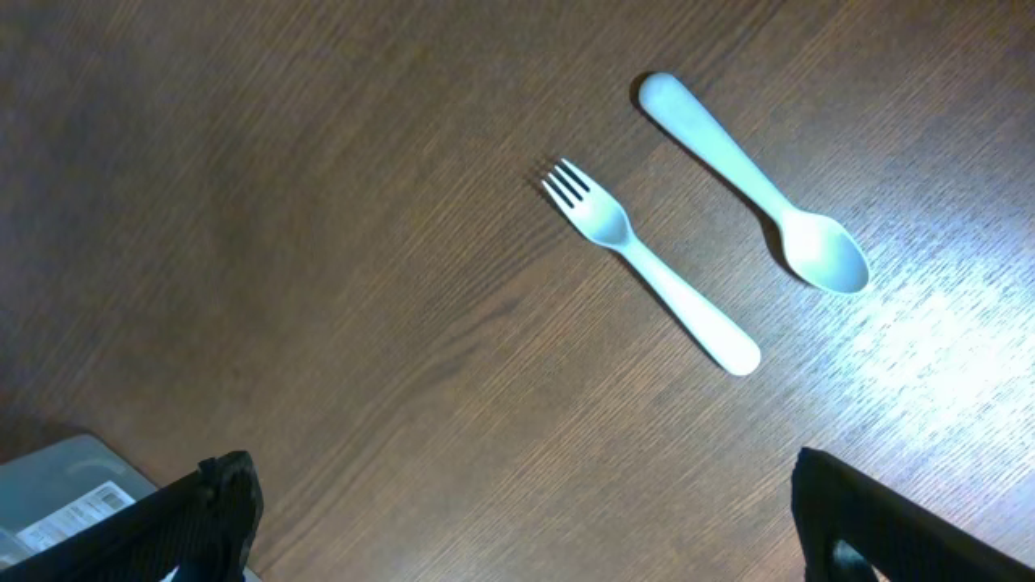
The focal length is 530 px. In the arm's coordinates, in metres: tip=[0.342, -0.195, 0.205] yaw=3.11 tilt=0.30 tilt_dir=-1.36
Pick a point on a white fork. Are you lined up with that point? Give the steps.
White fork: pixel (587, 204)
Spot straight below the gripper: (542, 299)
Gap right in the picture ≈ 0.024 m
Gap up in the picture ≈ 0.055 m
Picture right, in the arm's axes = (cos(yaw), sin(yaw)) = (cos(3.11), sin(3.11)) = (-1.000, 0.032)
Picture up, in the arm's axes = (-sin(yaw), cos(yaw)) = (-0.032, -1.000)
Move = gap right * picture right + gap up * picture up = 0.024 * (-1.000, 0.032) + 0.055 * (-0.032, -1.000) = (-0.026, -0.054) m
Goal = tip + move = (0.342, -0.195) + (-0.026, -0.054) = (0.316, -0.249) m
Length of the move = sqrt((-0.026)^2 + (-0.054)^2) = 0.060 m
Lined up (within 0.02 m)? 0.060 >= 0.02, so no
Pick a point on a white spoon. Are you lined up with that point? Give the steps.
White spoon: pixel (825, 256)
Spot straight below the gripper: (542, 299)
Gap right in the picture ≈ 0.153 m
Gap up in the picture ≈ 0.028 m
Picture right, in the arm's axes = (cos(yaw), sin(yaw)) = (cos(3.11), sin(3.11)) = (-1.000, 0.032)
Picture up, in the arm's axes = (-sin(yaw), cos(yaw)) = (-0.032, -1.000)
Move = gap right * picture right + gap up * picture up = 0.153 * (-1.000, 0.032) + 0.028 * (-0.032, -1.000) = (-0.154, -0.023) m
Goal = tip + move = (0.342, -0.195) + (-0.154, -0.023) = (0.188, -0.218) m
Length of the move = sqrt((-0.154)^2 + (-0.023)^2) = 0.156 m
Lined up (within 0.02 m)? 0.156 >= 0.02, so no
